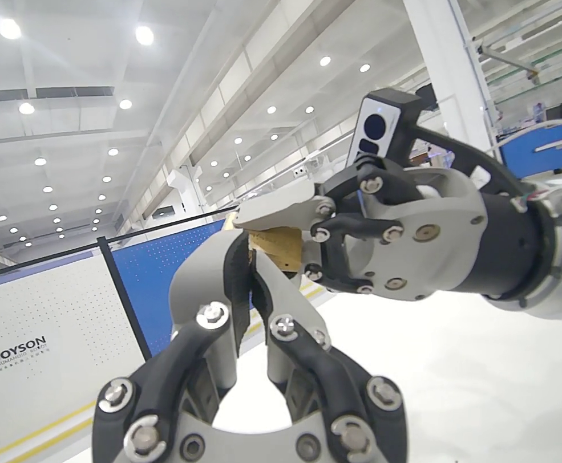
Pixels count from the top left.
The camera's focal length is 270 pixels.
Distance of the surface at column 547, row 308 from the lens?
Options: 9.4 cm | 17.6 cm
17.6 cm
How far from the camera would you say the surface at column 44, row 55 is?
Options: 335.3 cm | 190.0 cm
335.3 cm
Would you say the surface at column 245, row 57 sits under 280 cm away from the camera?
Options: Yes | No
No
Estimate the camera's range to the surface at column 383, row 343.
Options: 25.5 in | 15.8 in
15.8 in
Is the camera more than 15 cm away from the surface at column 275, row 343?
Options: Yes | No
No
